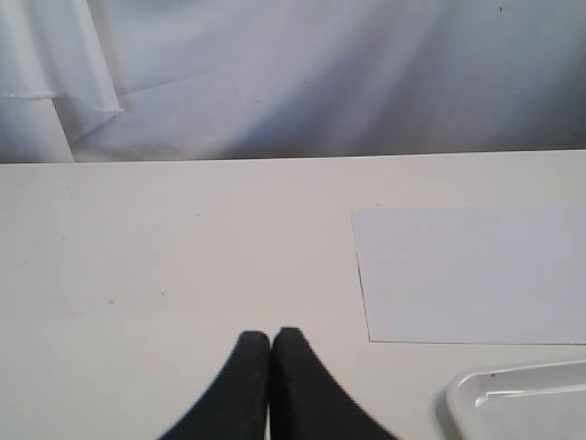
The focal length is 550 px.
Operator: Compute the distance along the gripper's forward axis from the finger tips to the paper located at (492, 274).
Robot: 349 mm.
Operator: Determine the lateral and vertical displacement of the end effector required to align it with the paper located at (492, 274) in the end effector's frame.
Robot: It's 199 mm to the right and 126 mm down in the gripper's frame.
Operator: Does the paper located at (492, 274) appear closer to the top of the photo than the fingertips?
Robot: Yes.
